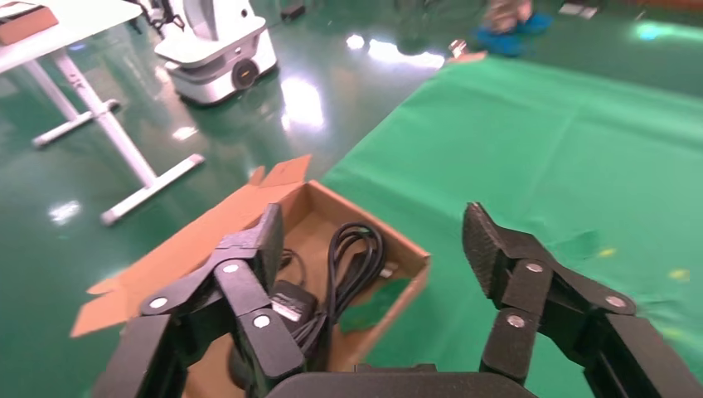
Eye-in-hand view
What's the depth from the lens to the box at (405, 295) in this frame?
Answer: 33.6 centimeters
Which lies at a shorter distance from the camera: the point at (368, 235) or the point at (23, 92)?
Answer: the point at (368, 235)
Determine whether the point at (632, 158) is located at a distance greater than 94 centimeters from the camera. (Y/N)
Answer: N
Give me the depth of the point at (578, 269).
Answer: 37.6 centimeters
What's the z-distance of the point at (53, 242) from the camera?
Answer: 149.2 centimeters
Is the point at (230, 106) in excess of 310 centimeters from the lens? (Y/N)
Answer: N
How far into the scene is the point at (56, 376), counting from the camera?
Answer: 112.3 centimeters
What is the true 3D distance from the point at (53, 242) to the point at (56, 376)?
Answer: 62.1 centimeters
